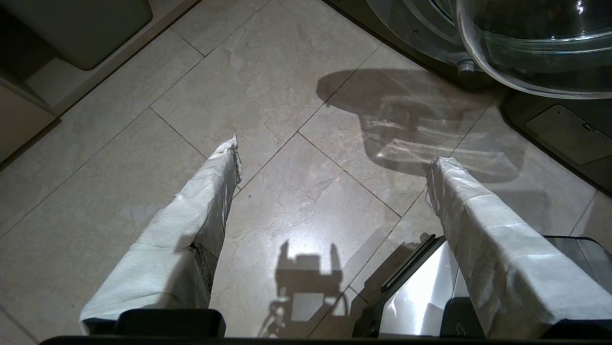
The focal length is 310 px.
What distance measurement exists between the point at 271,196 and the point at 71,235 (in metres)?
0.491

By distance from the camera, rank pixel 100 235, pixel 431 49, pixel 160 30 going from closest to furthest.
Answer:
1. pixel 431 49
2. pixel 100 235
3. pixel 160 30

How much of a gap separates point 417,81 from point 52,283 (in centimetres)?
104.3

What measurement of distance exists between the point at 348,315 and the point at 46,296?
0.695 m

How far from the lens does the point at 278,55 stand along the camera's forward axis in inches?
34.65

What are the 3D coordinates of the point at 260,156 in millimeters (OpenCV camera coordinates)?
(-115, -48, 800)

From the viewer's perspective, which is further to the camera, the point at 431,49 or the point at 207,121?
the point at 207,121

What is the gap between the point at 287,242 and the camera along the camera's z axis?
74.3cm

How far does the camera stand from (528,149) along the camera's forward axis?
807 millimetres

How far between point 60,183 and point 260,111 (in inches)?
21.06

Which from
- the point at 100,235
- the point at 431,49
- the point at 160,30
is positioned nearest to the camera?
the point at 431,49

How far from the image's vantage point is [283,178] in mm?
786

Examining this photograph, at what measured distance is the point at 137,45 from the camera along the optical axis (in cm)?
84.8

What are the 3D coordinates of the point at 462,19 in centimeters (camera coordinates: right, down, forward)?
(15.3, -15.2, 30.2)

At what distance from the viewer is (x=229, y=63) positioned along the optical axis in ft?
2.859

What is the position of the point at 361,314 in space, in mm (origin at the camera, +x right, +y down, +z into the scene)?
(115, 282, 631)

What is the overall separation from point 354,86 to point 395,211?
35.6 cm

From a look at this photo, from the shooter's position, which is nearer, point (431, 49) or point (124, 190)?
point (431, 49)

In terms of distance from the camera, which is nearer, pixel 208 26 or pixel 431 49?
pixel 431 49

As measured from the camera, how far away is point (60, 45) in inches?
27.45

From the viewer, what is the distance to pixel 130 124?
81.2cm

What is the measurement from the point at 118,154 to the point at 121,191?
0.098m

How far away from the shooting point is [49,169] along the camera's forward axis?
786 mm
